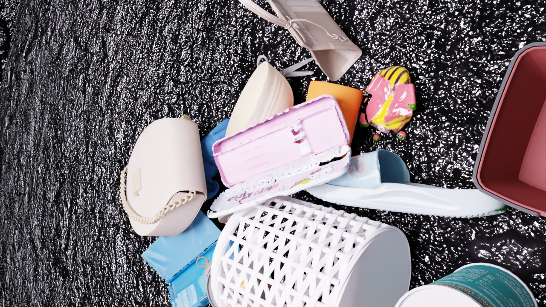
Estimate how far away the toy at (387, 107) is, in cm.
52.6
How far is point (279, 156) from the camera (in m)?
0.460
